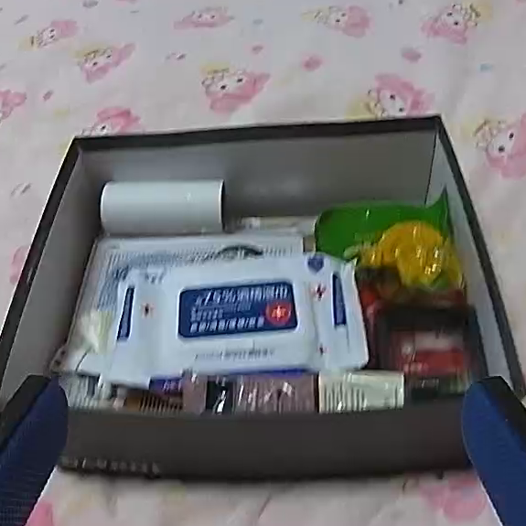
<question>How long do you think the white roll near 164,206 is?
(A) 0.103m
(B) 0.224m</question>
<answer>A</answer>
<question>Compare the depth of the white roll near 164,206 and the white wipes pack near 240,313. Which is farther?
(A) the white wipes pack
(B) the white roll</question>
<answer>B</answer>
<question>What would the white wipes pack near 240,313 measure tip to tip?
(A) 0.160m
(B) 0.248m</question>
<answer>A</answer>
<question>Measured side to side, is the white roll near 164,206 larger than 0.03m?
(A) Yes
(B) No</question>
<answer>A</answer>
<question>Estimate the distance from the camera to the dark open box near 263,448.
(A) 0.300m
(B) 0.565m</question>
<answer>A</answer>
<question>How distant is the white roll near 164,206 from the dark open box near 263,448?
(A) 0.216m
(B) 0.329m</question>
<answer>A</answer>
